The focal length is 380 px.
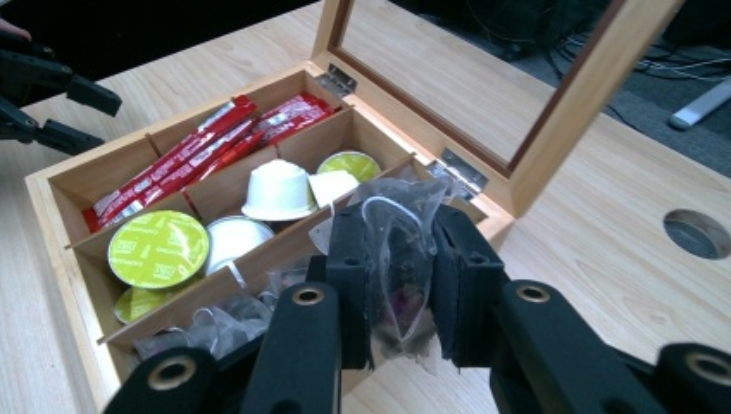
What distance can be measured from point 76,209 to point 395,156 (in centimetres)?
23.3

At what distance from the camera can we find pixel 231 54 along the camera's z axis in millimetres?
478

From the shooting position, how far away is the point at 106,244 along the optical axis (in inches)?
8.98

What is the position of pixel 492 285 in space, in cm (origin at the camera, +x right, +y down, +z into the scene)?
(2.6, 1.6, 7.6)

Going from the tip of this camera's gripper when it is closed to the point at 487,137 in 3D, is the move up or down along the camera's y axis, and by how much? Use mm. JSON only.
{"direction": "up", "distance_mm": 52}

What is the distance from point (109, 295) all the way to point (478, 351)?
0.227 m

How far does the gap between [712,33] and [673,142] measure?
27.81 inches

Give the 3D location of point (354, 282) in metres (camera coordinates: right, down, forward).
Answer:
(-0.002, 0.015, 0.074)

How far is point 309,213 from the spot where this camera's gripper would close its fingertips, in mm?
149

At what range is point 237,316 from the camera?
0.205 m

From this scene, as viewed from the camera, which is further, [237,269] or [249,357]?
[237,269]

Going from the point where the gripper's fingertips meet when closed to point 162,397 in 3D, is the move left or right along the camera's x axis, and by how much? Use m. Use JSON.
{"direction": "left", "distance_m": 0.037}

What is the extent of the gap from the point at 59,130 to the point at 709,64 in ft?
7.073

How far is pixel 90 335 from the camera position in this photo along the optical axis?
184 mm

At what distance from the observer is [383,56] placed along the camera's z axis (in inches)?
11.55

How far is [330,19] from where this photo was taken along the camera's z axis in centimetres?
30.8

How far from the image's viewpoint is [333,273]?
74 mm

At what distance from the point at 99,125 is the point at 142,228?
0.812 feet

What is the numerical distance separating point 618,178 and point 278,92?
31.8 centimetres

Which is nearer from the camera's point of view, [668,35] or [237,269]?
[237,269]

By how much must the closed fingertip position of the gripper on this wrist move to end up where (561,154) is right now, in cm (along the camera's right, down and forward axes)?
(9.9, -3.5, 9.2)

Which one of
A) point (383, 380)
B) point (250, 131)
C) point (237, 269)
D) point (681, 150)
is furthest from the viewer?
point (681, 150)

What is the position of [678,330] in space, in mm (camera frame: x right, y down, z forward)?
(217, 86, 258)

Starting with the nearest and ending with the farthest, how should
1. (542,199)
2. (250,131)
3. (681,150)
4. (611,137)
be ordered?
(250,131) < (542,199) < (611,137) < (681,150)

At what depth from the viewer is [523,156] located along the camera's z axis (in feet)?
0.715

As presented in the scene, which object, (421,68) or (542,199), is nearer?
(421,68)

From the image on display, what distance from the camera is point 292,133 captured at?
29.3 centimetres
